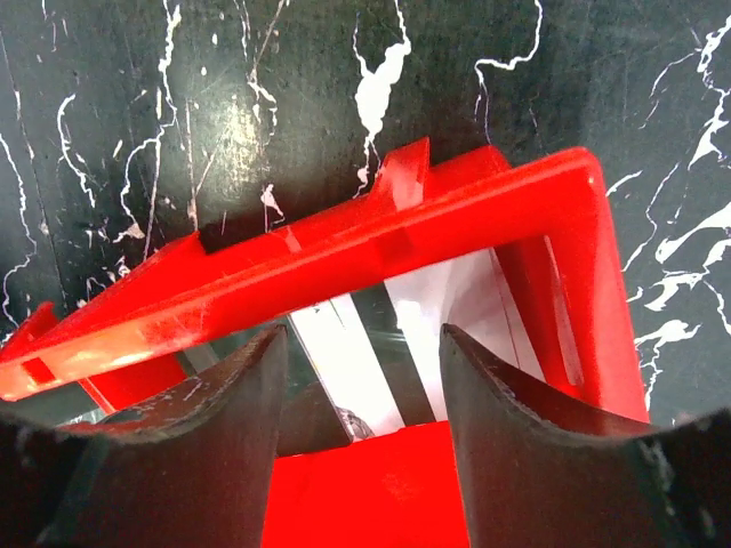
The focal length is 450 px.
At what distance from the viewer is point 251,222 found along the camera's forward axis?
0.165 m

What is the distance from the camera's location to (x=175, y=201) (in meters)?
0.165

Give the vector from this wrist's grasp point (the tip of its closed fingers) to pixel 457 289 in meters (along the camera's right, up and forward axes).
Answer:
(0.034, 0.015, 0.018)

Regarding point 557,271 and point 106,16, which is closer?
point 557,271

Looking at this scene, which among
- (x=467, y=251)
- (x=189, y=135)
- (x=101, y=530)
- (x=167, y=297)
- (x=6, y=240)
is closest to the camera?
(x=101, y=530)

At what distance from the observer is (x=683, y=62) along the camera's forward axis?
126 millimetres

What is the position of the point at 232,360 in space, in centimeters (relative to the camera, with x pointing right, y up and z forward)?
(-3.4, -2.0, 11.0)

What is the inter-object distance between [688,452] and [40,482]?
6.0 centimetres

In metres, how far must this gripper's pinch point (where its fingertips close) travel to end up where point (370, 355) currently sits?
0.040

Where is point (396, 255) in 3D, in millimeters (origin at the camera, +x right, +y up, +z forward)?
(5, 4, 81)

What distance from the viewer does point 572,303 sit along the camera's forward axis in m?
0.083

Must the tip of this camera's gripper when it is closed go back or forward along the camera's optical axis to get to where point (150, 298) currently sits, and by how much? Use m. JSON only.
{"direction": "back", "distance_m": 0.022}

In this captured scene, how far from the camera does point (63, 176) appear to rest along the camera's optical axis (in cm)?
16.6

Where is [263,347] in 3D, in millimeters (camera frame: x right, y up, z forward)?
(-29, -19, 121)

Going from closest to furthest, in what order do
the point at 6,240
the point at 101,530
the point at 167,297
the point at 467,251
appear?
1. the point at 101,530
2. the point at 467,251
3. the point at 167,297
4. the point at 6,240

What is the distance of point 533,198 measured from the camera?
0.073 metres

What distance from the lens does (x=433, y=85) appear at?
137 millimetres

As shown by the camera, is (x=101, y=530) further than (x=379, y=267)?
No

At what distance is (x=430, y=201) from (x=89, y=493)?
0.063 meters

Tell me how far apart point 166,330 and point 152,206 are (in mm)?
90

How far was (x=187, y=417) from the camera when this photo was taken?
0.075 meters

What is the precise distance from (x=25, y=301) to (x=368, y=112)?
0.173 metres

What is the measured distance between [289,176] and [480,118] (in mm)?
66

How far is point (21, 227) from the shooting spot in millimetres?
179

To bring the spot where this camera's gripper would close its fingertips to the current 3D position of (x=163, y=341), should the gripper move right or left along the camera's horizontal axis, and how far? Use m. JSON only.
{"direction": "left", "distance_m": 0.043}

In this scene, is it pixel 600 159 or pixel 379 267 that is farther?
pixel 600 159

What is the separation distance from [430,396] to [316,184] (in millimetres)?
102
